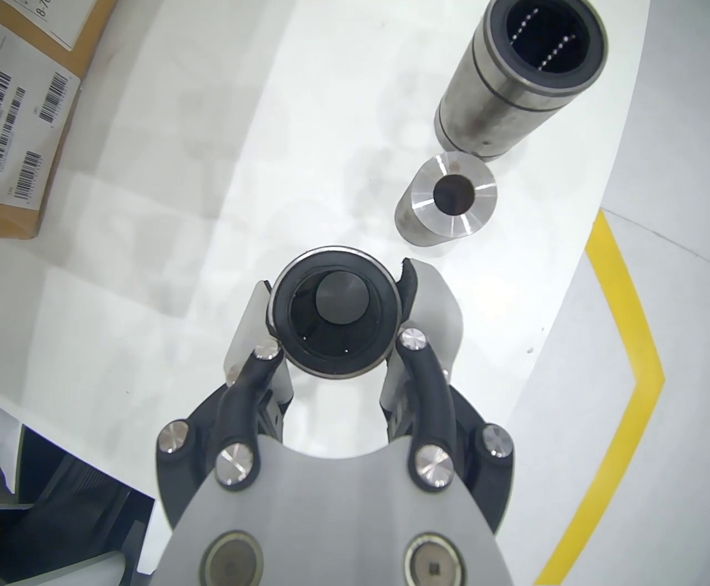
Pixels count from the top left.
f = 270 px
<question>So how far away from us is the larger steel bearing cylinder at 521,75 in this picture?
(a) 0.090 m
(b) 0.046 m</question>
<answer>(a) 0.090 m</answer>
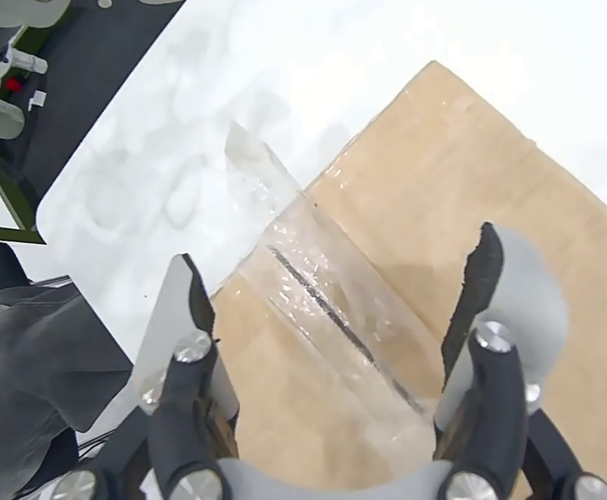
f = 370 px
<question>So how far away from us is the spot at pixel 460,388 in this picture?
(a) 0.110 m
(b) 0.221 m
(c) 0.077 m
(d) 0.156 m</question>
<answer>(c) 0.077 m</answer>
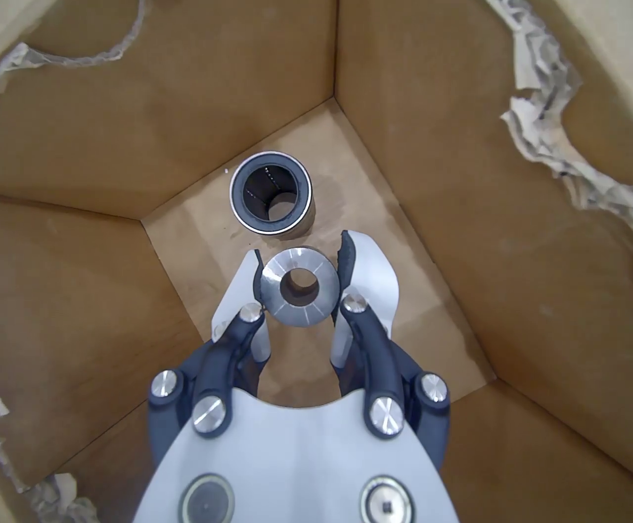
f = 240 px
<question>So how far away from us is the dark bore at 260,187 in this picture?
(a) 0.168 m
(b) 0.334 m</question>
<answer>(a) 0.168 m</answer>
